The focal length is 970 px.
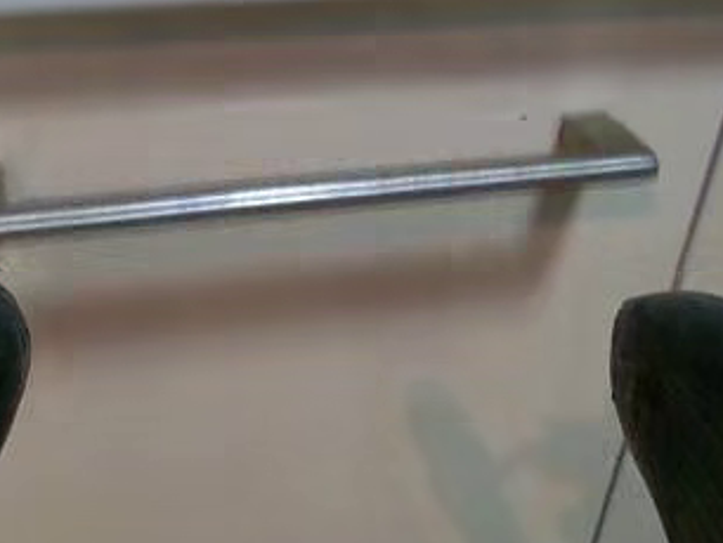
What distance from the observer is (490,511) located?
1.304ft

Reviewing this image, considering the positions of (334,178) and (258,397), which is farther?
(258,397)

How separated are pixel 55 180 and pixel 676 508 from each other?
198 mm

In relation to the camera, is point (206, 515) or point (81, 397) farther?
point (206, 515)

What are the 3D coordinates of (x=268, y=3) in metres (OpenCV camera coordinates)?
(-0.024, -0.068, 0.240)

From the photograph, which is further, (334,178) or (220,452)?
(220,452)

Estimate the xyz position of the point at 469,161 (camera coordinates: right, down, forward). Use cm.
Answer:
(2.9, -3.0, 26.6)

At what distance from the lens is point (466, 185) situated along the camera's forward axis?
0.861 ft

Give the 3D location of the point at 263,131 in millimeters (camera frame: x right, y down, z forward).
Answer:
(-27, -38, 261)

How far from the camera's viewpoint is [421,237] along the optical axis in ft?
0.981

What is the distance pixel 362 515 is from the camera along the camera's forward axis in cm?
37.7

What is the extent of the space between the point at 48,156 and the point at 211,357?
91 millimetres

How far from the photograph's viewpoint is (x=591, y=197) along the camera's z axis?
311 mm

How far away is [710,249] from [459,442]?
11.1cm

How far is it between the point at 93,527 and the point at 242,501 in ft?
0.180

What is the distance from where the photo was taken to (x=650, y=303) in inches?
3.99

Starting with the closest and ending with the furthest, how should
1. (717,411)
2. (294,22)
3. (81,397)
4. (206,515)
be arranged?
(717,411)
(294,22)
(81,397)
(206,515)

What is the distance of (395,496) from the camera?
37.6 cm

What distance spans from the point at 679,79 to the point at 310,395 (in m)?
0.153

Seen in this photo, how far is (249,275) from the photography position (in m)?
0.290

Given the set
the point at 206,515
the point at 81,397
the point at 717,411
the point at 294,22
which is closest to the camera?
the point at 717,411

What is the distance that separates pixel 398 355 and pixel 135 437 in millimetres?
93

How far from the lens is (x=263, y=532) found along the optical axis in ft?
1.204
